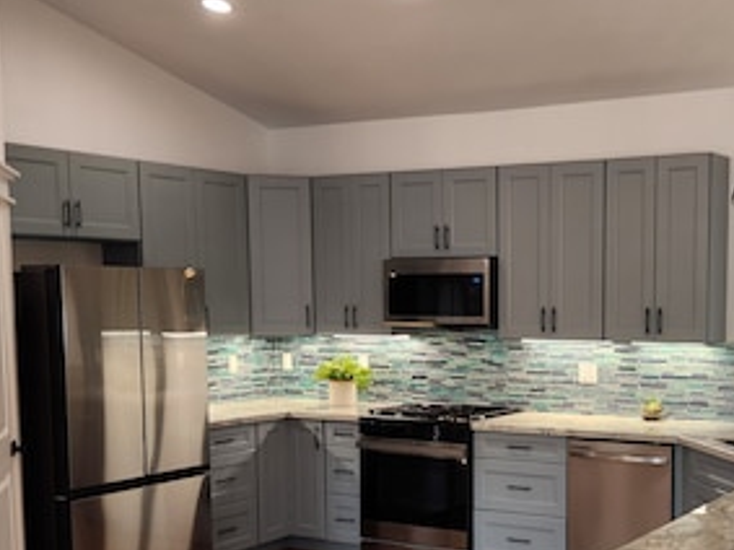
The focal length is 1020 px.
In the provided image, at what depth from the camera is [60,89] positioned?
19.3 ft

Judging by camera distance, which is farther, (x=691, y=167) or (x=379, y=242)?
(x=379, y=242)

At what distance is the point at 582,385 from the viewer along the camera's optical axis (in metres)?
6.03

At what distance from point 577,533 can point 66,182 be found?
3246mm

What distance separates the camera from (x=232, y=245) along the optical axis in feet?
21.7

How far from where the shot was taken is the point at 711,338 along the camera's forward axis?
17.4 feet

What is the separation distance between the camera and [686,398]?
563 cm

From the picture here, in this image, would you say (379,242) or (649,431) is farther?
(379,242)

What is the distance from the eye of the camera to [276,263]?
6.71 meters

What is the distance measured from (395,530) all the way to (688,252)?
2303 millimetres

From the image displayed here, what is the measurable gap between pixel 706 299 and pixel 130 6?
3.33m

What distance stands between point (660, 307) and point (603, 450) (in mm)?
851

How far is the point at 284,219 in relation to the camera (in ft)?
22.1

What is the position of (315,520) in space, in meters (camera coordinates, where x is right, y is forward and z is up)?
(-0.31, 6.24, -1.49)

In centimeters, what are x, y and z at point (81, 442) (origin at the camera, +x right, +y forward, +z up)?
(-131, 500, -79)

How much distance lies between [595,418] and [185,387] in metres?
2.24

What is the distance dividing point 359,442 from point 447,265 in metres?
1.17

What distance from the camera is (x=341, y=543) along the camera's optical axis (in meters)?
6.18

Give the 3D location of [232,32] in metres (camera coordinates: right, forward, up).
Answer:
(-0.68, 5.82, 1.27)

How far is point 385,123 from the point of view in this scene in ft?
22.2
